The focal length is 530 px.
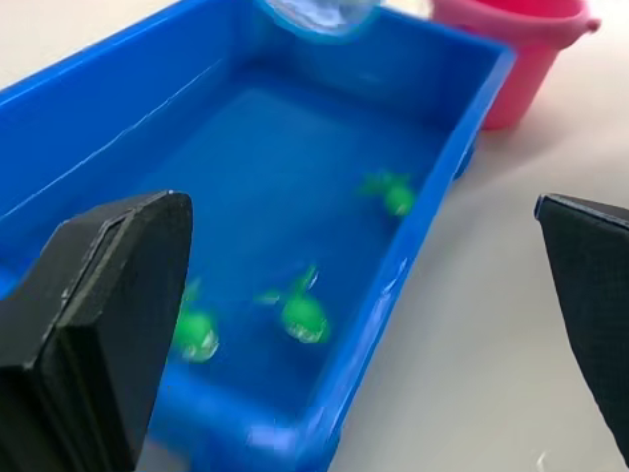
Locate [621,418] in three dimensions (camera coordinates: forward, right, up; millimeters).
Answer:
(72, 44, -26)

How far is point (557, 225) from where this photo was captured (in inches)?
3.56

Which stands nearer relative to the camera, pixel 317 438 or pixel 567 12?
pixel 317 438

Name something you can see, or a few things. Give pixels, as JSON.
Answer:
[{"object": "pink bucket", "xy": [509, 31]}]

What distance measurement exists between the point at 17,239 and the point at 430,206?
0.178 metres

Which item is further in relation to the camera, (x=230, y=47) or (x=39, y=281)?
(x=230, y=47)

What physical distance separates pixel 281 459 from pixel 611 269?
8.6cm

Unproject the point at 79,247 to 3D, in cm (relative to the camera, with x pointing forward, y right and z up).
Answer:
(6.7, -3.0, -0.2)

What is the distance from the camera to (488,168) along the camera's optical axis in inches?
13.50

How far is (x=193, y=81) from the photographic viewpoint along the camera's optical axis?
0.316 m

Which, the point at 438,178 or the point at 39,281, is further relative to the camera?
the point at 438,178

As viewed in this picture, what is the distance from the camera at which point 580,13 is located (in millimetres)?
324

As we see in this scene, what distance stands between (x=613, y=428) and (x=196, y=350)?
15.2 centimetres

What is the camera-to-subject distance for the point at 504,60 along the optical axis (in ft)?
0.931

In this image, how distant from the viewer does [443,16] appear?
318 millimetres

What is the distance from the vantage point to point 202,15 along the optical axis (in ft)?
0.965

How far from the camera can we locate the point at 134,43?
0.837ft
